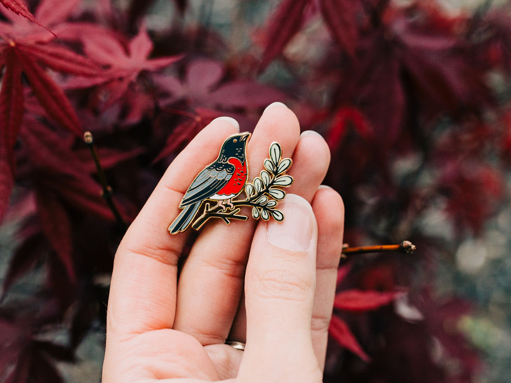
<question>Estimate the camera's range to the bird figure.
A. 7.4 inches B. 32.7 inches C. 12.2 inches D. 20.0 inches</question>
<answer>A.</answer>
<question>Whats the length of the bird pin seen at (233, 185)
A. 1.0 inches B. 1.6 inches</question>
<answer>B.</answer>
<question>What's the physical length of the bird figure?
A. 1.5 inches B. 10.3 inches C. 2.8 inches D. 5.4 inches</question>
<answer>A.</answer>
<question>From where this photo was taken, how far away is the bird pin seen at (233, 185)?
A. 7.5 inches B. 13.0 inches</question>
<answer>A.</answer>
